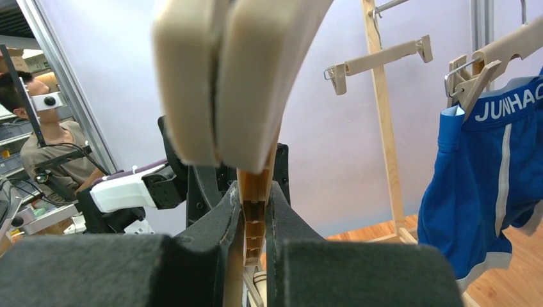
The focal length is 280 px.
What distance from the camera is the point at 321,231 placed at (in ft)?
2.767

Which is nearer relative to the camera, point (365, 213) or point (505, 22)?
point (505, 22)

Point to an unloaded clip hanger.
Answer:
[378,57]

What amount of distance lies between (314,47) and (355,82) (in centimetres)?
14.0

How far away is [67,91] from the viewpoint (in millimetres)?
678

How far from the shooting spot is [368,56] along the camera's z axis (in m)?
0.531

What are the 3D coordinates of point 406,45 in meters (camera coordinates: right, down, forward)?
(0.273, -0.211, 0.541)

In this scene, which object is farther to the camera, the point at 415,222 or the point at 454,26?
the point at 415,222

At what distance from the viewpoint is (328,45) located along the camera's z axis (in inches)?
27.01

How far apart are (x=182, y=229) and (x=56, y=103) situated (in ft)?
1.537

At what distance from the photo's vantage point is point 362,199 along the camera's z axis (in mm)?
814

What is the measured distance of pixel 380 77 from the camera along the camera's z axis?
580 millimetres

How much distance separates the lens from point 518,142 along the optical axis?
0.873ft

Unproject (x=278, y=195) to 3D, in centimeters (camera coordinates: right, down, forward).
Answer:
(0.4, 1.9, 11.9)

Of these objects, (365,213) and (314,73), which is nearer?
(314,73)

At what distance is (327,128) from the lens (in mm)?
750

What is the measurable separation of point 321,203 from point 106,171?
2.002 feet

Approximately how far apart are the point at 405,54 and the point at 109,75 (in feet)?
2.256
